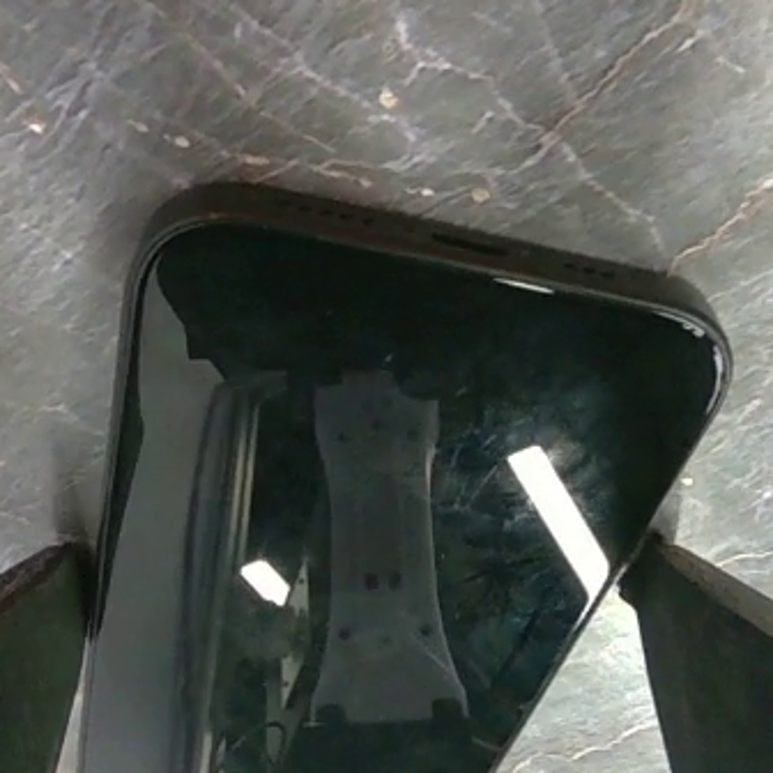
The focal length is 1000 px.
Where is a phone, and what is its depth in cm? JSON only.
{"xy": [412, 408], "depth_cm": 12.1}
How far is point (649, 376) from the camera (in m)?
0.118
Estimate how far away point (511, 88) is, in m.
0.100
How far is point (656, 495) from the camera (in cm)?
13.0
